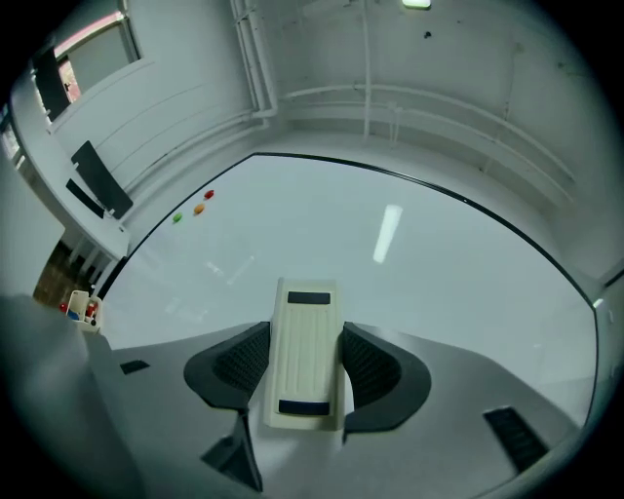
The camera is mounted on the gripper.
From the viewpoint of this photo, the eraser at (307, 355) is 8.4 cm away.
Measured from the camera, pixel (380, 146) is 124.0 cm away.
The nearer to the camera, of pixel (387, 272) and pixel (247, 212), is pixel (387, 272).
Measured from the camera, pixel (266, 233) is 21.1 cm away.
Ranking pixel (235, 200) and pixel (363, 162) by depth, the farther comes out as pixel (363, 162).
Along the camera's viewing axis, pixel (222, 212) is 27.0 cm out.
